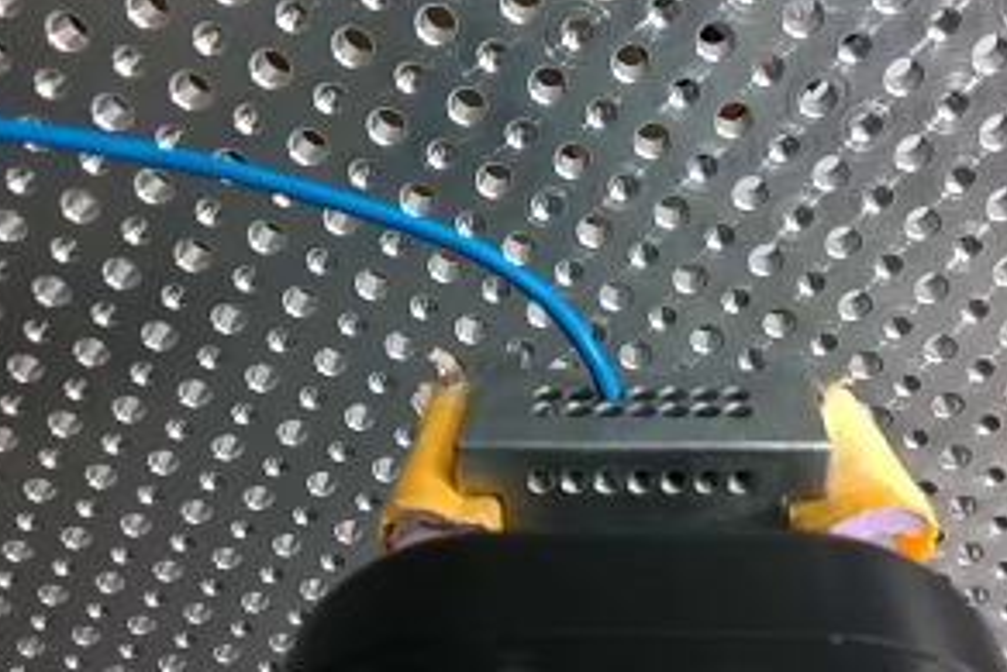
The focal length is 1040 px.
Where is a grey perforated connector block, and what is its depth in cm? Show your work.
Pixel: (688, 456)
Edges: (459, 457), (828, 442)
Span in the image = sqrt((828 - 459)^2 + (457 - 442)^2) = 369 px
Actual span: about 4.0 cm
Distance from the camera = focal length * actual span / span in the image = 1040 * 4.0 / 369 = 11.3 cm
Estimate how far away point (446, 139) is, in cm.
24.8
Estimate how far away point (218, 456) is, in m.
0.30
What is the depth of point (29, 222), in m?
0.26
